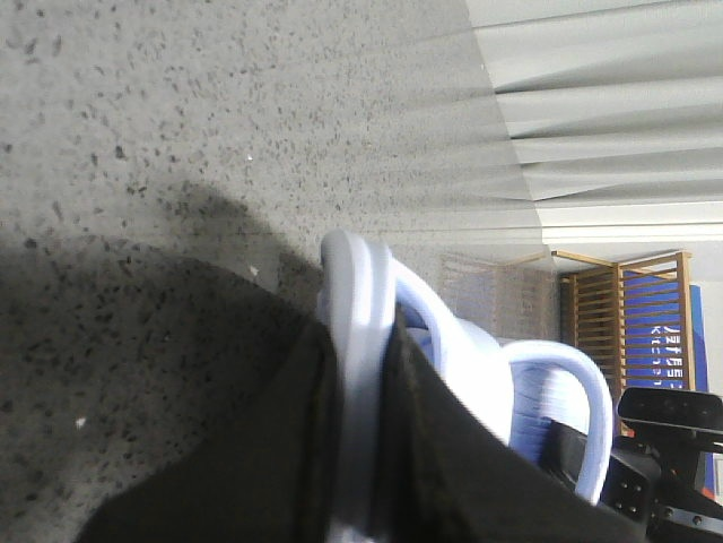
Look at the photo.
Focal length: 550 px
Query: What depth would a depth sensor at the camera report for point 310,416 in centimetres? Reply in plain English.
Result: It's roughly 8.3 cm from the lens.
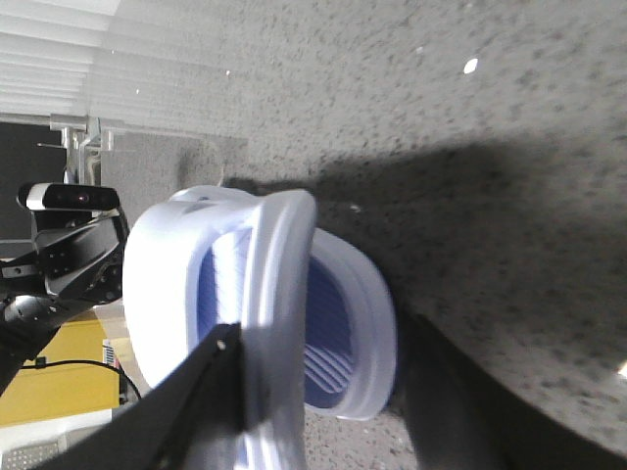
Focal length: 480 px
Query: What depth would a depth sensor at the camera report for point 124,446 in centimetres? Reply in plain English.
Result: It's roughly 6.7 cm from the lens.
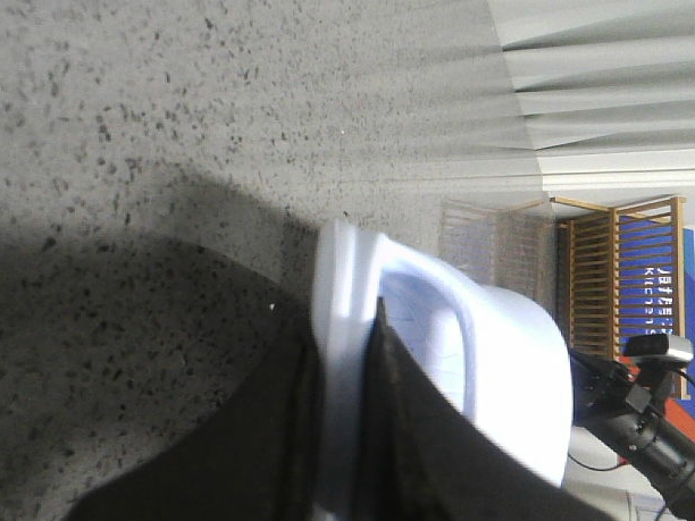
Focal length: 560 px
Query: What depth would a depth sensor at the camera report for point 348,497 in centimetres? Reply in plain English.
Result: It's roughly 11.0 cm from the lens.
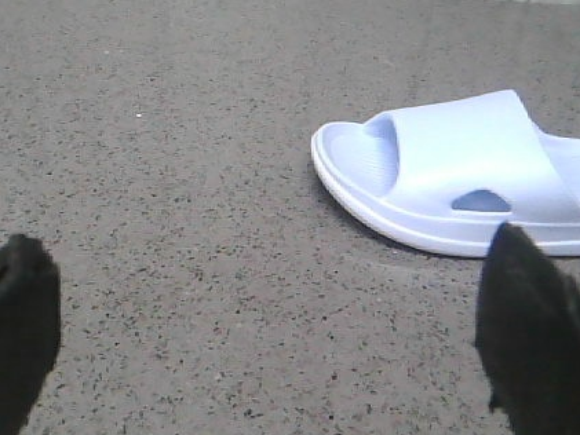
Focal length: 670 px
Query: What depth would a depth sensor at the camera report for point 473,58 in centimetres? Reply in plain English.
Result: It's roughly 58.1 cm from the lens.
